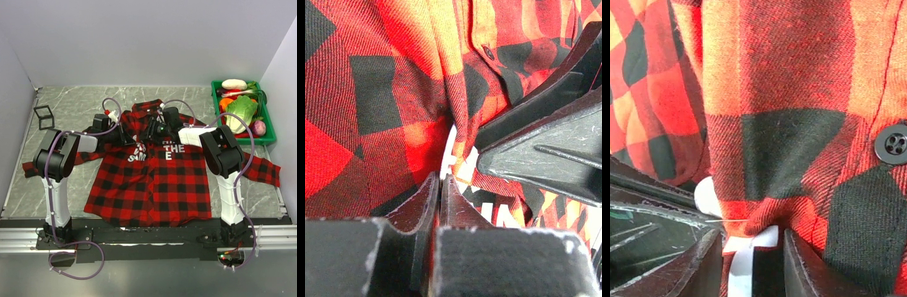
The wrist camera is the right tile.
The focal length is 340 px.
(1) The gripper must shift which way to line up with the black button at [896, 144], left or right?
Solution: Confirmed: right.
